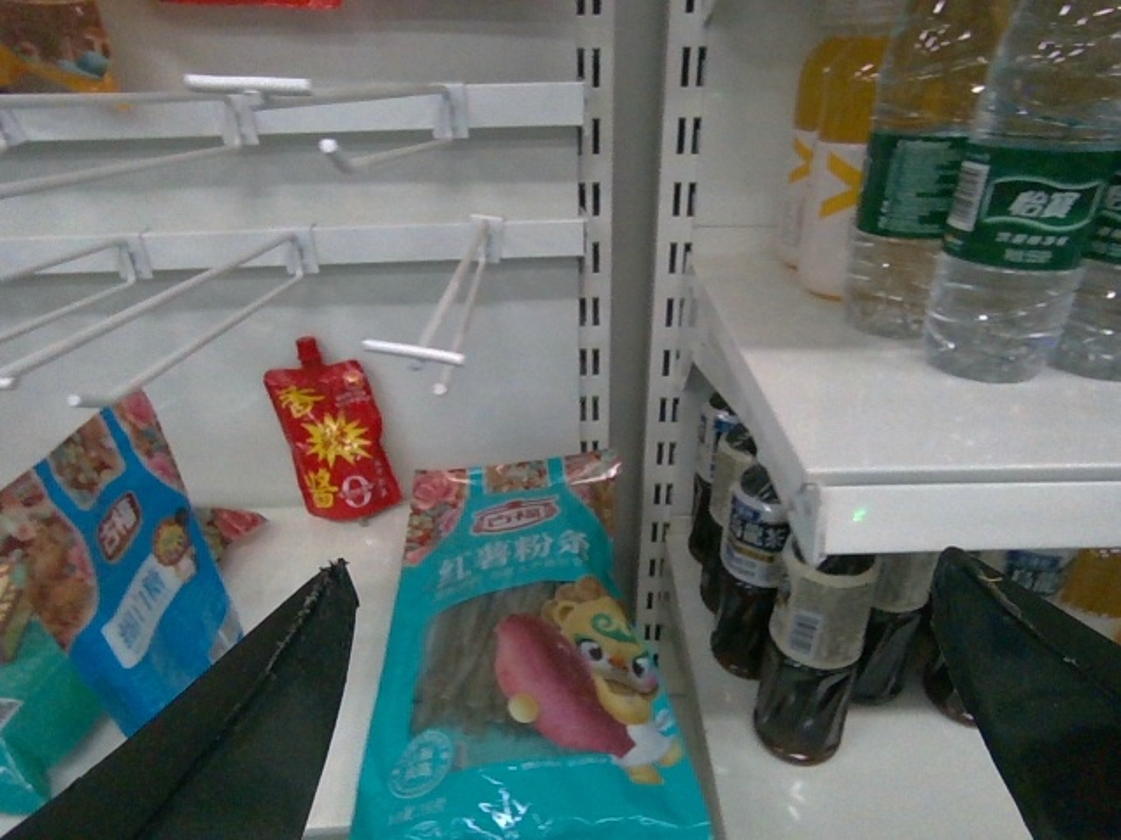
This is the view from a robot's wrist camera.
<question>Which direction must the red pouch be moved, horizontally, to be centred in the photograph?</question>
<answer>right</answer>
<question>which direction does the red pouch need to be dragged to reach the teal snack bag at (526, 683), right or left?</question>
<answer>right</answer>
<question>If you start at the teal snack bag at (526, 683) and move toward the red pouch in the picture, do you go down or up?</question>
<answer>up</answer>
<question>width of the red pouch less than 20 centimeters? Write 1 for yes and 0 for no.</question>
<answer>1</answer>
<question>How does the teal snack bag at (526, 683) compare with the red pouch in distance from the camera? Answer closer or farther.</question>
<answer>closer</answer>
